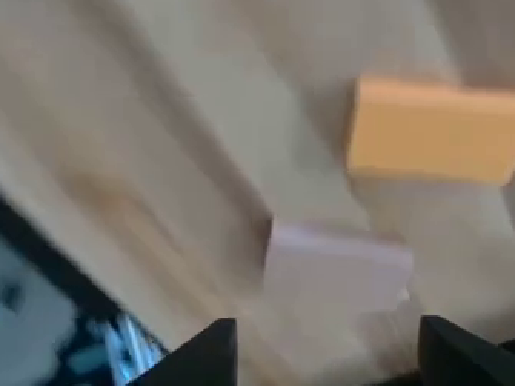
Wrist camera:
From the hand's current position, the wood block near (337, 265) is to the right.
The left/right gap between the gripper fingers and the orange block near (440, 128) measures 4.4 cm to the right.
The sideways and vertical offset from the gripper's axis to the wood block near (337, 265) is 1.3 cm to the right and 3.2 cm down.
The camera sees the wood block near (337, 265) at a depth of 23.2 cm.
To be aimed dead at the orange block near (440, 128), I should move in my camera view up.
